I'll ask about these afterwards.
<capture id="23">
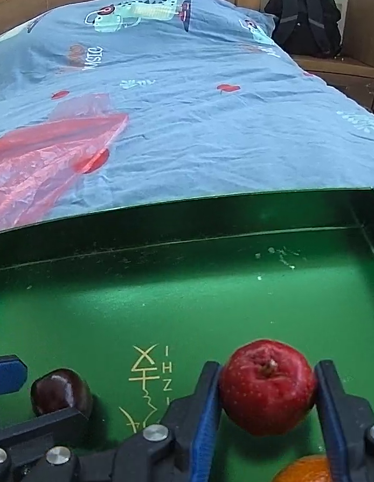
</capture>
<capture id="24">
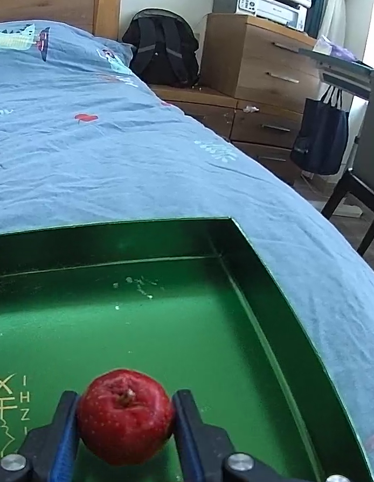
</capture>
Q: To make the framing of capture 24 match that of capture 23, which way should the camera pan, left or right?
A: left
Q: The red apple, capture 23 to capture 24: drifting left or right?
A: left
